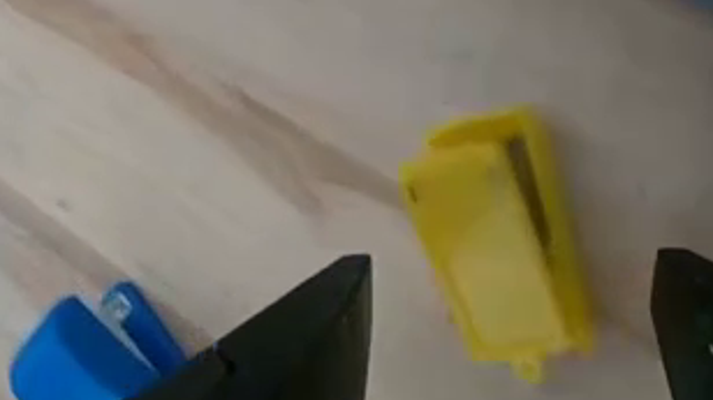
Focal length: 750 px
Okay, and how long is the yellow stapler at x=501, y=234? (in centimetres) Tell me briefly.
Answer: The overall length of the yellow stapler at x=501, y=234 works out to 4.4 cm.
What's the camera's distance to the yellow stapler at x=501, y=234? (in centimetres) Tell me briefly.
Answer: The z-distance from the camera to the yellow stapler at x=501, y=234 is 10.4 cm.
